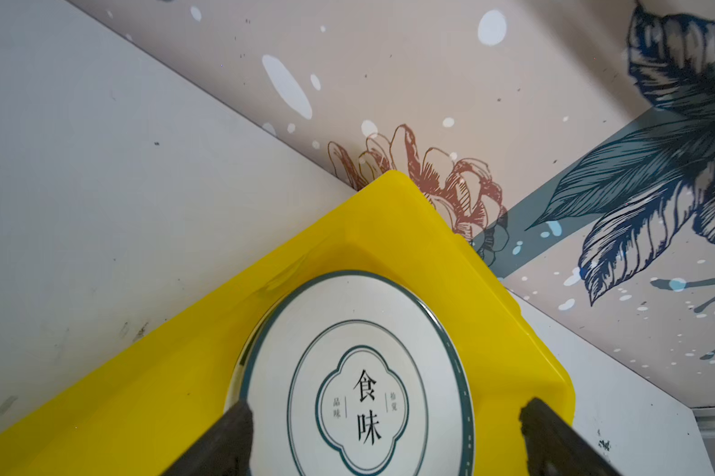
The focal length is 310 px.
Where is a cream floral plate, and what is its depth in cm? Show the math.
Position in the image: (350, 379)
Edges: (229, 395), (469, 393)
Size in pixels = sqrt((469 - 229)**2 + (395 - 393)**2) = 240 px
True size ~ 17.9 cm
Depth = focal length * true size / size in pixels = 310 * 17.9 / 240 = 23.1 cm
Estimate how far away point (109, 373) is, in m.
0.12
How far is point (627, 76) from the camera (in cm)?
25.5
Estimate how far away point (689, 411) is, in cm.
59.2
